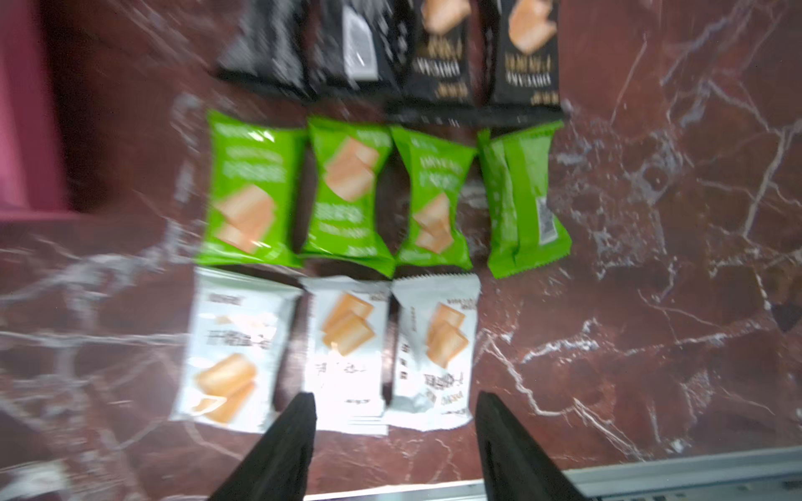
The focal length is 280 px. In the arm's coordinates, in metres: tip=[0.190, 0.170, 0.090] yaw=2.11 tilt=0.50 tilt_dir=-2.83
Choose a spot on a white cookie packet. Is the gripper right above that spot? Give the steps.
White cookie packet: pixel (349, 303)
Going straight down, the gripper lands at: (381, 344)
Gap right in the image ≈ -0.018 m
Gap up in the image ≈ 0.022 m
Image right, in the arm's axes = (cos(yaw), sin(yaw)) = (cos(2.11), sin(2.11)) = (-0.513, 0.858)
Image up, in the arm's axes = (-sin(yaw), cos(yaw)) = (-0.858, -0.513)
Move = gap right · image right + gap up · image up = -0.018 · (-0.513, 0.858) + 0.022 · (-0.858, -0.513) = (-0.010, -0.027) m
New position = tip + move = (0.190, 0.170) + (-0.010, -0.027) = (0.180, 0.143) m
Distance to move = √((-0.010)² + (-0.027)²) = 0.029 m
Lined up (within 0.02 m)? 0.029 ≥ 0.02, so no
